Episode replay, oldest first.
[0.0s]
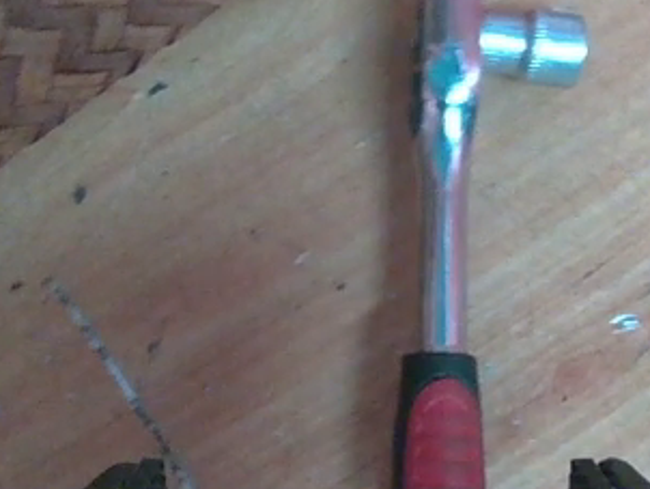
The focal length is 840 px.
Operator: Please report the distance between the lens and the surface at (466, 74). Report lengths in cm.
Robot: 17.2
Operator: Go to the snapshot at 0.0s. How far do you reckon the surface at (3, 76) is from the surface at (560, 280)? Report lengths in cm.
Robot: 12.4
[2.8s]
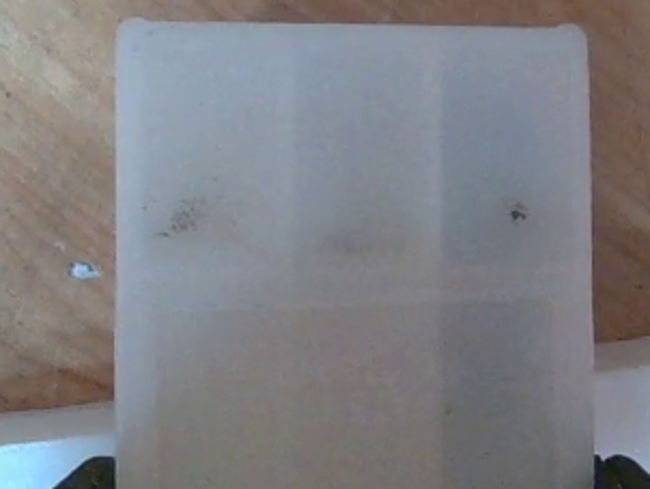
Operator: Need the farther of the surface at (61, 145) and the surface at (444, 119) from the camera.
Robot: surface at (61, 145)
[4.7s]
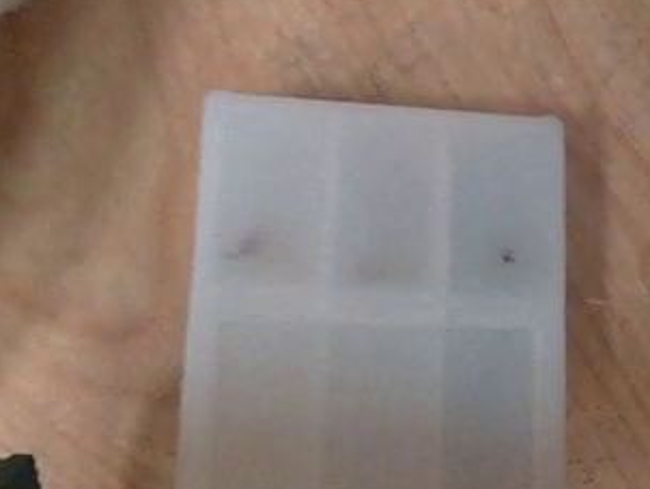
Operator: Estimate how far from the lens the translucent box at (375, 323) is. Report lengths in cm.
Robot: 10.4
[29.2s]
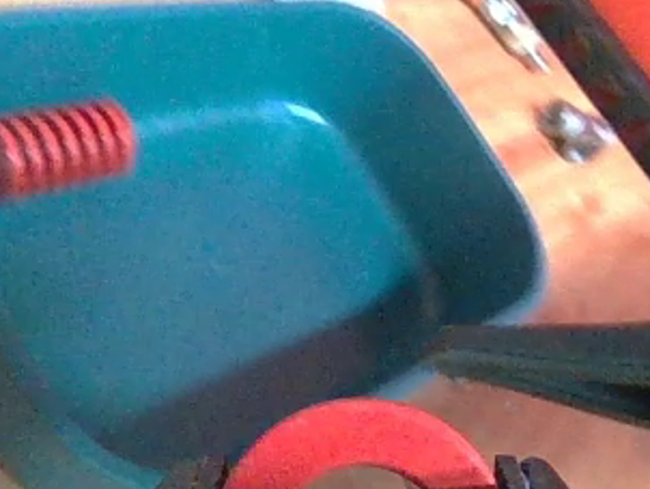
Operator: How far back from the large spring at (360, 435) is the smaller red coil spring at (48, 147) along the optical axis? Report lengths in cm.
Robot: 20.4
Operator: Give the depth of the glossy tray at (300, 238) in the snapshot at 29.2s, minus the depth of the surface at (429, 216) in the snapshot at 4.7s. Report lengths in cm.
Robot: 26.9
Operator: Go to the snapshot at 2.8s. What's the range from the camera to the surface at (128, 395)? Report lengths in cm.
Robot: 8.1
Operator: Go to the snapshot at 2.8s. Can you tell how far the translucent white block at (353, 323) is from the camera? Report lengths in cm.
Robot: 8.1
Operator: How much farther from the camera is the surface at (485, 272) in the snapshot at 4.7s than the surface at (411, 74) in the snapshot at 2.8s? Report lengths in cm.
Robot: 2.4
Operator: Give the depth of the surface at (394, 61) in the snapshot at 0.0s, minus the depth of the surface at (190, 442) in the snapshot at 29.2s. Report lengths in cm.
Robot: -9.6
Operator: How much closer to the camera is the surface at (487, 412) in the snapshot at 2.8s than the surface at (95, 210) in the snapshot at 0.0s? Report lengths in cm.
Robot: 11.8
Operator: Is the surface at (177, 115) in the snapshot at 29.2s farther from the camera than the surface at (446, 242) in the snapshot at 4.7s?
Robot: Yep.
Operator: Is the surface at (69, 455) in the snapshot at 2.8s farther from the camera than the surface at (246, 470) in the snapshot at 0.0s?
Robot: Nope.
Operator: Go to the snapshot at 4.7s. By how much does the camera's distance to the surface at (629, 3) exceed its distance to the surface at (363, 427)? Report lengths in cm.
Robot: 2.7
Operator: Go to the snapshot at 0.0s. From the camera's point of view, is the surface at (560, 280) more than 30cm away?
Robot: Nope.
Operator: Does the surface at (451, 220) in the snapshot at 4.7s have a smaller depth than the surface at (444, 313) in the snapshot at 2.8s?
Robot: Nope.
